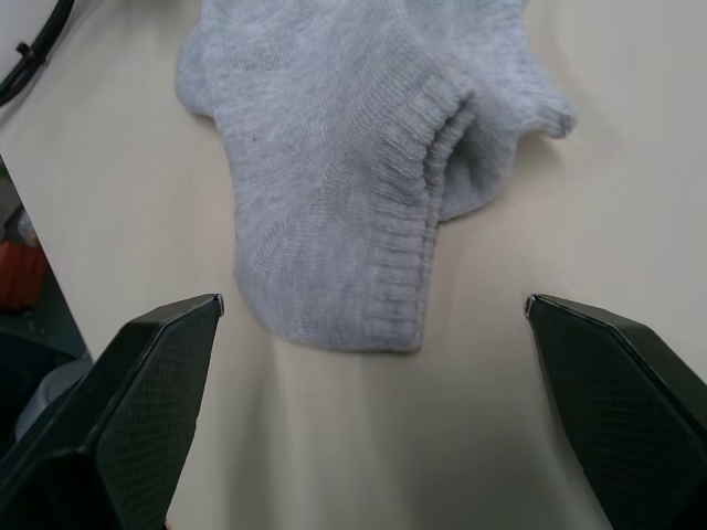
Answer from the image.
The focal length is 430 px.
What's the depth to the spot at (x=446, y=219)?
I'd say 4 inches.
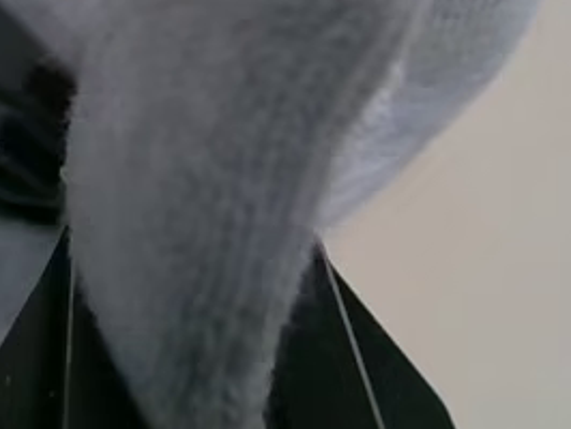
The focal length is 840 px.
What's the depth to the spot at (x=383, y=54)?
I'd say 2 inches.
